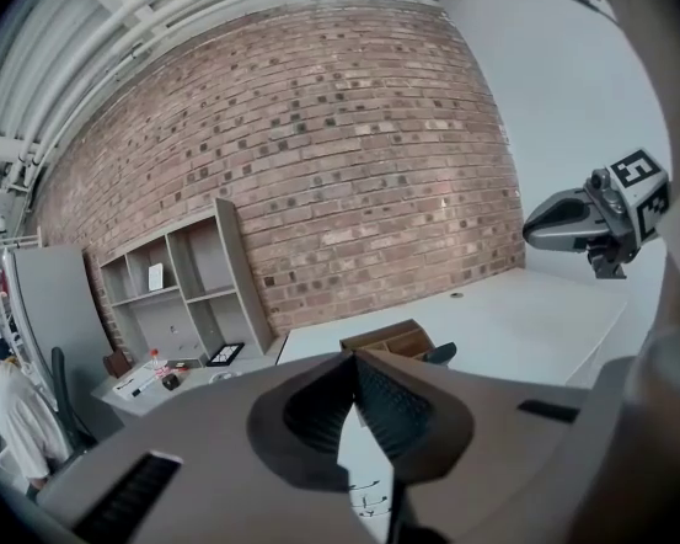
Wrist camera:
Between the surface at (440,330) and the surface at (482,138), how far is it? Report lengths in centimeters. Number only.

91.8

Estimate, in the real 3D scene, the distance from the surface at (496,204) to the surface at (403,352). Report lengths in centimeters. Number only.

85.4

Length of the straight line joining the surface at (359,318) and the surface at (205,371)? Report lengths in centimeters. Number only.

65.9

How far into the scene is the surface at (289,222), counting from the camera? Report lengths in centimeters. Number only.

69.9

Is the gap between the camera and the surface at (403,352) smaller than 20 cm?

No

